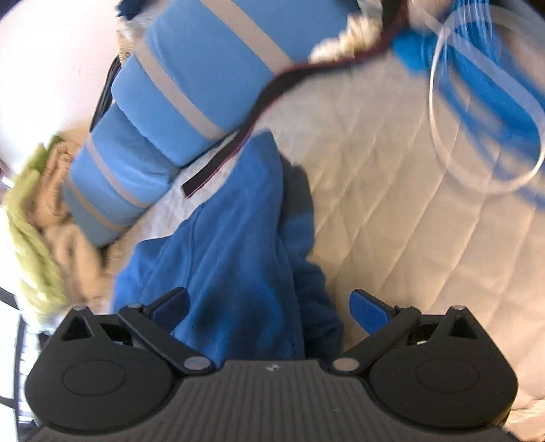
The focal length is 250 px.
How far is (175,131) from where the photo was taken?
0.550 meters

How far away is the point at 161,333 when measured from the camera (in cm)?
7.0

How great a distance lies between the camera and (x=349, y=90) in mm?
311

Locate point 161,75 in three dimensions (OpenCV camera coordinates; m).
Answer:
(-0.241, -0.344, 0.441)

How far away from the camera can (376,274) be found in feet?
0.630

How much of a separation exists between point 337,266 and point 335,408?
7.30 inches

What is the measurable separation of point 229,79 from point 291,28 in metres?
0.160

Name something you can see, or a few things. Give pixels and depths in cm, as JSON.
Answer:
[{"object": "black strap", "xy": [272, 99], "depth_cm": 41.7}]

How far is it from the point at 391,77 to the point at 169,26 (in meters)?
0.440

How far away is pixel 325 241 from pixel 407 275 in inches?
3.53

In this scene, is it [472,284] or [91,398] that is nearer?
[91,398]

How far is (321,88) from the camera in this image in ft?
1.161

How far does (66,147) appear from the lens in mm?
929

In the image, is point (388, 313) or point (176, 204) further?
point (176, 204)

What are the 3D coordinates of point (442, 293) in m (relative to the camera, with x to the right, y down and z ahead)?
(0.124, 0.045, 0.149)

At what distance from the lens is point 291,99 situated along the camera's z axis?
39.5 centimetres

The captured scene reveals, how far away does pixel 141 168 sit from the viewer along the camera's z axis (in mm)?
646

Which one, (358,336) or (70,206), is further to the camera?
(70,206)
